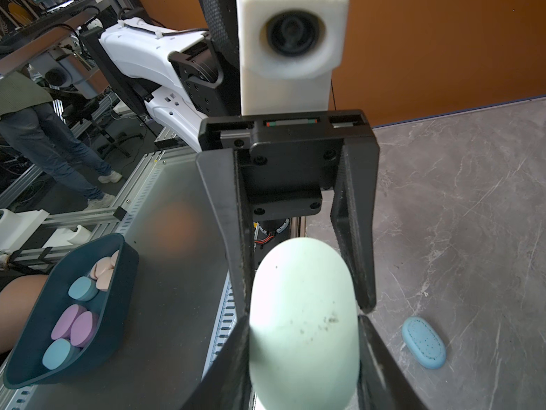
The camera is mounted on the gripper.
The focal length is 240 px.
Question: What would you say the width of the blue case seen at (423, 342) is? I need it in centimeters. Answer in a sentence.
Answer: A grasp on the blue case seen at (423, 342) requires a jaw opening of about 4.0 cm.

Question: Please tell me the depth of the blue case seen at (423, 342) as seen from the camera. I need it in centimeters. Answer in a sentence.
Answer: The depth of the blue case seen at (423, 342) is 30.3 cm.

